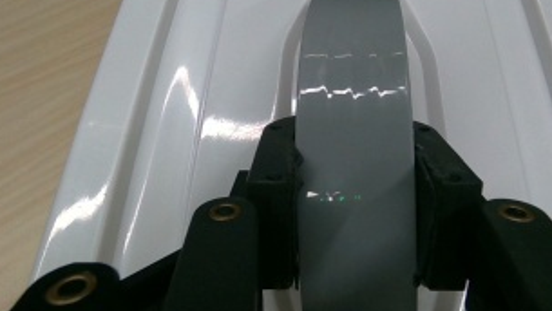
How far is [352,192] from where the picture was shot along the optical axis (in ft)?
0.286

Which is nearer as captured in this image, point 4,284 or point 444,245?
point 444,245

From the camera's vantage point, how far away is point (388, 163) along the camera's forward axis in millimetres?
87

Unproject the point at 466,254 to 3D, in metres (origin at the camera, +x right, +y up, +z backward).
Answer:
(0.039, -0.020, -0.078)

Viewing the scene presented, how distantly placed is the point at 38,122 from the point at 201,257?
0.902ft

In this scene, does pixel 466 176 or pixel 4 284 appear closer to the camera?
pixel 466 176

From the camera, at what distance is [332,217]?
0.087 metres

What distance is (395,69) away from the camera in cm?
9.3

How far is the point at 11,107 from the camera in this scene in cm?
29.5

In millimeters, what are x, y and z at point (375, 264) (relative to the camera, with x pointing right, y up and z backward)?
(22, -24, -87)

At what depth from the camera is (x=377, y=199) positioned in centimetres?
8.7

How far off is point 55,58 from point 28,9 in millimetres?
62

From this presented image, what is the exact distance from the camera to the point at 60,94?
11.66 inches

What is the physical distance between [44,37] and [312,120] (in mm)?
309

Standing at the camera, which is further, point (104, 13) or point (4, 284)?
point (104, 13)

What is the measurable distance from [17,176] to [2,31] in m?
0.132

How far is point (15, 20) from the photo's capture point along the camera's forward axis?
1.077ft
